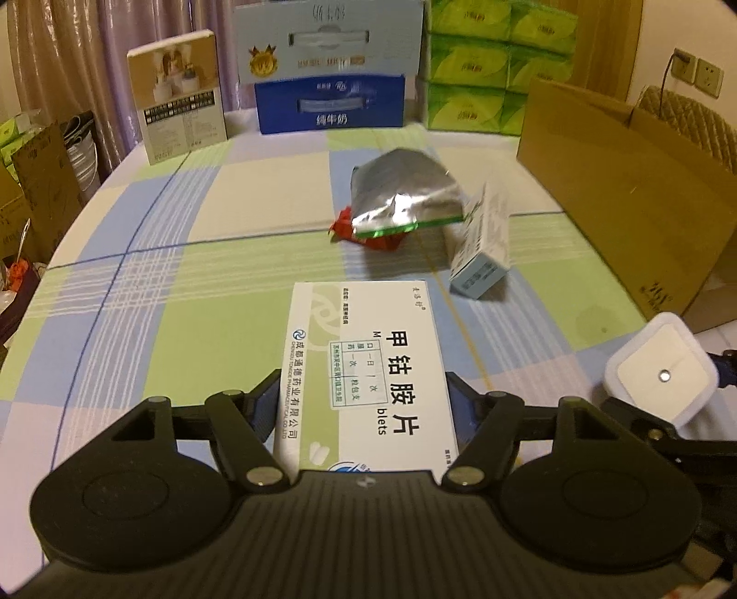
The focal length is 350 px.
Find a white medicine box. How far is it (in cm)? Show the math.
Position in the image: (368, 349)
Edge pixels: (281, 376), (445, 381)
Apparent size = √((445 − 281)² + (381 − 376)²) = 164 px
True size ≈ 6.7 cm
Depth = focal length × true size ÷ apparent size = 350 × 6.7 ÷ 164 = 14.3 cm
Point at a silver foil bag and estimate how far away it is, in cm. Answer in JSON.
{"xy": [401, 198], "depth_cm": 24.1}
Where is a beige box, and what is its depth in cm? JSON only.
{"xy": [180, 115], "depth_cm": 40.4}
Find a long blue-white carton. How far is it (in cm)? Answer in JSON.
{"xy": [484, 249], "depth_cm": 22.2}
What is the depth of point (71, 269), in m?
0.269
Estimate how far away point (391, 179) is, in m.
0.258
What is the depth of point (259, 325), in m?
0.230
